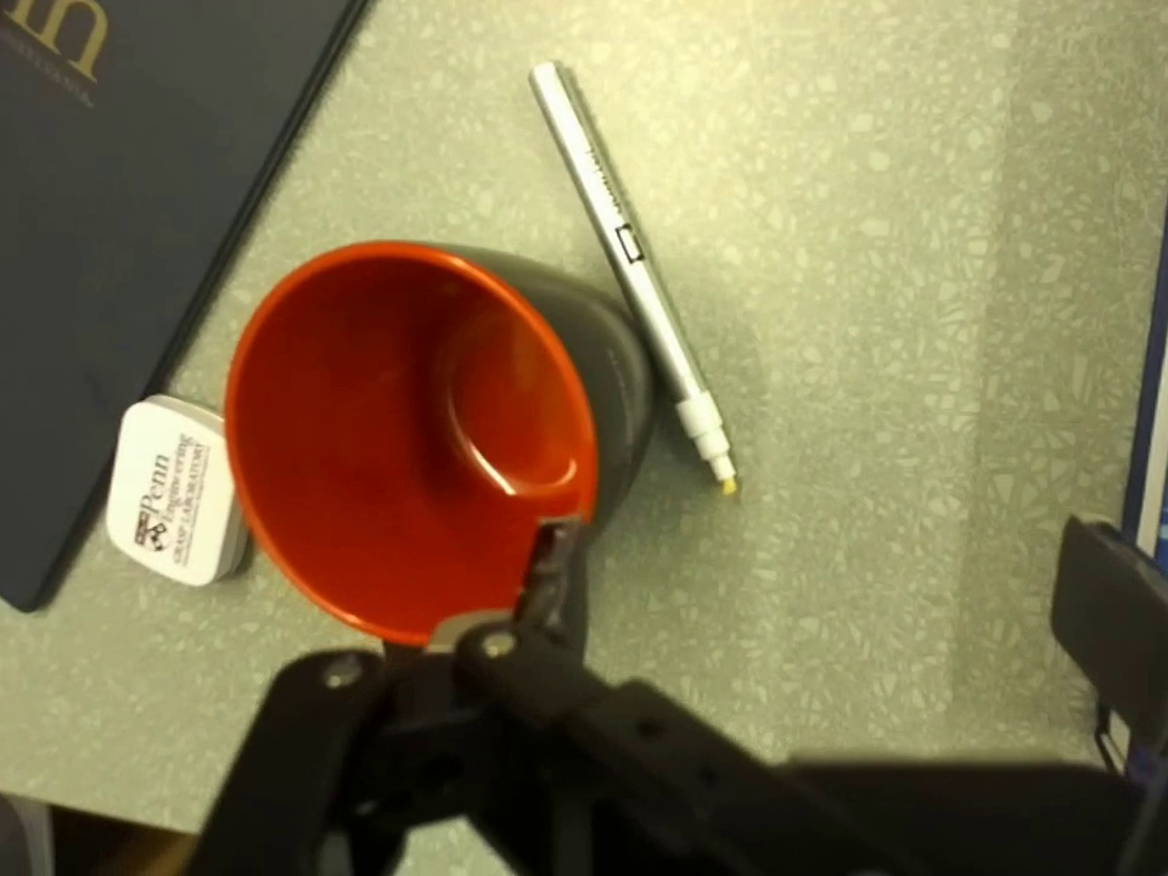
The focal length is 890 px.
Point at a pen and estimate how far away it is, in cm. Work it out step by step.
Location: (640, 280)
Endpoints: (543, 63), (732, 491)
Size in pixels = √((732 − 543)² + (491 − 63)²) = 468 px
Real size ≈ 13.0 cm
Distance from the camera = focal length × real size ÷ size in pixels = 890 × 13.0 ÷ 468 = 24.7 cm
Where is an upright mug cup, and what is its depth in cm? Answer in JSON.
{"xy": [386, 402], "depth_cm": 25.1}
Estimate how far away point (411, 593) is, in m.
0.220
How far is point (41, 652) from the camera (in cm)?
35.5
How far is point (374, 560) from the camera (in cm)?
22.4
